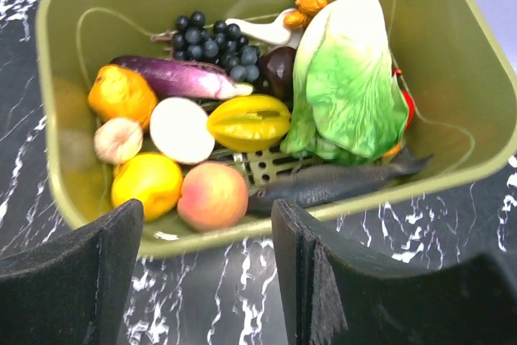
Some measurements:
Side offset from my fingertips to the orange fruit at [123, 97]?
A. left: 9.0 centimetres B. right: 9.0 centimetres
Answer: A.
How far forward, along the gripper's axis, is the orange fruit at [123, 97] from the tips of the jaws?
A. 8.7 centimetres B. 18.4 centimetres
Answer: B.
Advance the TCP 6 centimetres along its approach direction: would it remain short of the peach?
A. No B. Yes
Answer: B.
